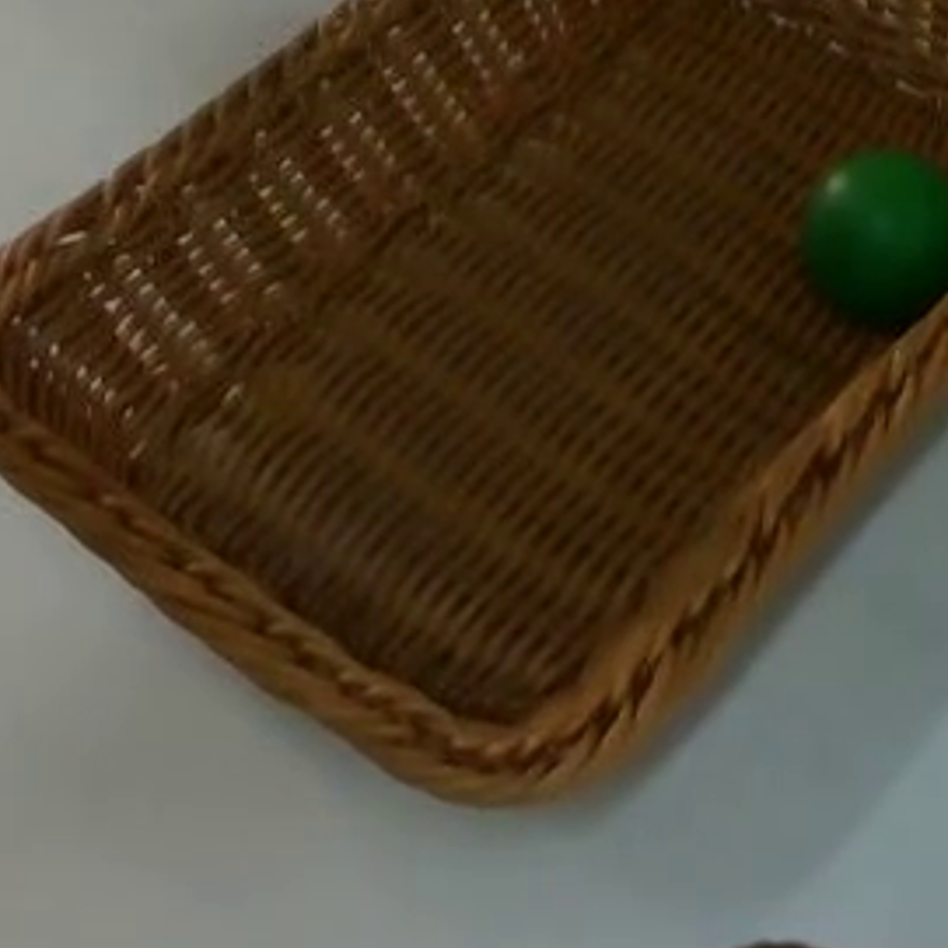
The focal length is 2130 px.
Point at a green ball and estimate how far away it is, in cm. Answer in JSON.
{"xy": [886, 225], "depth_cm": 53.5}
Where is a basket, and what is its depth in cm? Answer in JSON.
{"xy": [435, 372], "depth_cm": 55.4}
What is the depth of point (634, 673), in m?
0.453
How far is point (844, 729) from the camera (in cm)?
50.9
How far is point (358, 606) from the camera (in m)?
0.514
